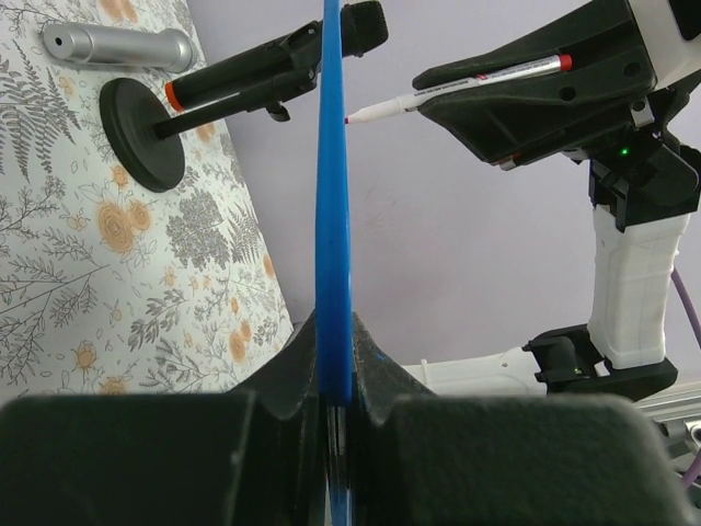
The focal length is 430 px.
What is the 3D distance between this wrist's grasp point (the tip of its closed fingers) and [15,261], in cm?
23.2

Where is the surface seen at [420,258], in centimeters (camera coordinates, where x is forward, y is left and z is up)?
(77.8, -14.1, 1.6)

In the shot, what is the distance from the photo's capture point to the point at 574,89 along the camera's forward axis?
0.234 meters

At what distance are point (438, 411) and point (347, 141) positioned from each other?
0.736 meters

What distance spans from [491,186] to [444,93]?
0.542 meters

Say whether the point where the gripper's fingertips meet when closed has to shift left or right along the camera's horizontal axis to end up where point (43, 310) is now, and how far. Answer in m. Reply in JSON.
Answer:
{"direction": "left", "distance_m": 0.191}

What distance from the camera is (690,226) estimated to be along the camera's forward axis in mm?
738

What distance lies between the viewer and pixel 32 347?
0.259m

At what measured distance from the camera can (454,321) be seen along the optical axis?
31.90 inches

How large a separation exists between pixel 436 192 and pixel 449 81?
517mm

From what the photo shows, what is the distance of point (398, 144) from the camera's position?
0.728m

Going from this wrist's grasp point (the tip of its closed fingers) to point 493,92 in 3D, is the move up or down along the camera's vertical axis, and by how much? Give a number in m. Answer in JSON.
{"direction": "up", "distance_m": 0.113}

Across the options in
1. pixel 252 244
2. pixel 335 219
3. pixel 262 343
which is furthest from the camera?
pixel 252 244

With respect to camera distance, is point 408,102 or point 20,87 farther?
point 20,87

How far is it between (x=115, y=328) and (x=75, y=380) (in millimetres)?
58

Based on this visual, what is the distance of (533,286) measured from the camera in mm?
782

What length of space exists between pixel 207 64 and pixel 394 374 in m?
0.773

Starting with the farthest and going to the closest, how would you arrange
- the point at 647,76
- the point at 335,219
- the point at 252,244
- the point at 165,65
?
the point at 252,244, the point at 165,65, the point at 647,76, the point at 335,219

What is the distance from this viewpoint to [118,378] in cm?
32.2

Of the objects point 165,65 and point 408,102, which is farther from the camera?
point 165,65

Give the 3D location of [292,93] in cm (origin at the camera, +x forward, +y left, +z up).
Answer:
(40.9, 4.7, 16.5)

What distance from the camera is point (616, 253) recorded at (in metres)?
0.384

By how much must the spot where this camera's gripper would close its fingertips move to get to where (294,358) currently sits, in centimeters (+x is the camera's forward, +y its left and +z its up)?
(-5.2, 0.9, -0.3)

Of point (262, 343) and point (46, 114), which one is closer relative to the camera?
point (46, 114)

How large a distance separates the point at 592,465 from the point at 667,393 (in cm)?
97.6

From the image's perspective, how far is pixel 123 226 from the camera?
0.375m

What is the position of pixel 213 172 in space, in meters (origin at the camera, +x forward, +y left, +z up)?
(0.598, 0.180, 0.132)
